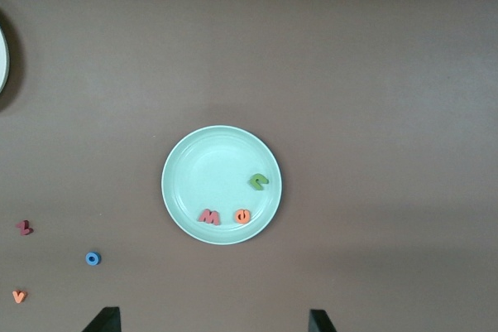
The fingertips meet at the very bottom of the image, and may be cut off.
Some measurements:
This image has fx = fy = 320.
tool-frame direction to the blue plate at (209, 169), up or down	Up.
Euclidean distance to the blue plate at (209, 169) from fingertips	39.4 cm.
